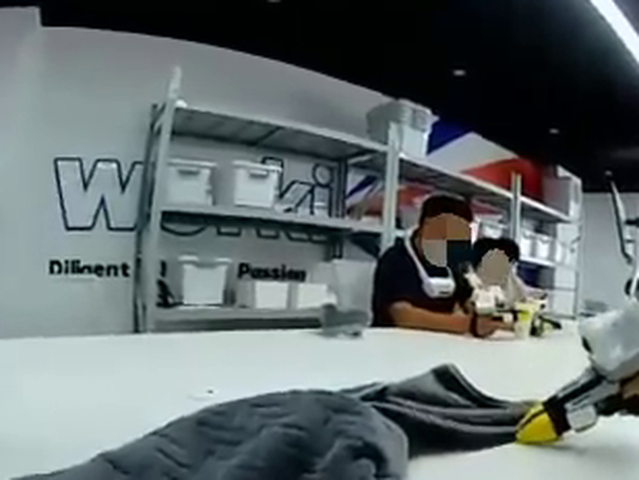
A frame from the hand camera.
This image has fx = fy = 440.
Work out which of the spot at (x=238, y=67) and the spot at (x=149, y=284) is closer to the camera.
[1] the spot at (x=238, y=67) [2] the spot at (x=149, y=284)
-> [2]
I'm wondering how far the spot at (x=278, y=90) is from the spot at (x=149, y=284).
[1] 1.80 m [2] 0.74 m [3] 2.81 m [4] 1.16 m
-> [1]
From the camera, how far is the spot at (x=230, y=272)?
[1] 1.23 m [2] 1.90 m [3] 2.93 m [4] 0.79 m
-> [3]
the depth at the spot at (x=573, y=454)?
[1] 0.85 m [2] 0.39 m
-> [2]
